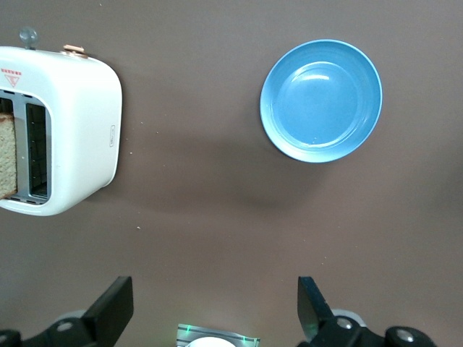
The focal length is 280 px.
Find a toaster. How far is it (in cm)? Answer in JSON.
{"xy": [61, 95], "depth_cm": 34.4}
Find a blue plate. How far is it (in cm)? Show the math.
Pixel: (322, 94)
Edges: (321, 40), (321, 162)
Apparent size = 162 - 40 = 122 px
Real size ≈ 19.7 cm
Distance = focal length * real size / apparent size = 280 * 19.7 / 122 = 45.2 cm
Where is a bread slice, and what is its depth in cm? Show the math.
Pixel: (9, 186)
Edges: (8, 114), (8, 196)
Apparent size = 196 - 114 = 82 px
Real size ≈ 11.0 cm
Distance = focal length * real size / apparent size = 280 * 11.0 / 82 = 37.6 cm
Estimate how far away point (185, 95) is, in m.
0.49
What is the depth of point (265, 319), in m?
0.64
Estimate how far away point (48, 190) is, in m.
0.38
